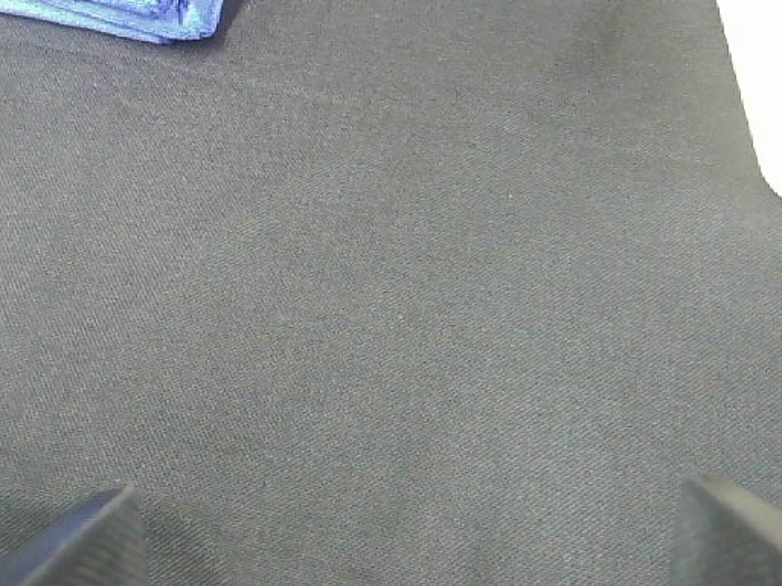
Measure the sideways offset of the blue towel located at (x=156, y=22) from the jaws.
Left 0.122 m.
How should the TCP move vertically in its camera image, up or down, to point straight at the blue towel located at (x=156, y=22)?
Up.
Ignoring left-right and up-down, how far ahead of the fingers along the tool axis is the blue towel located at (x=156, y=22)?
About 0.336 m.
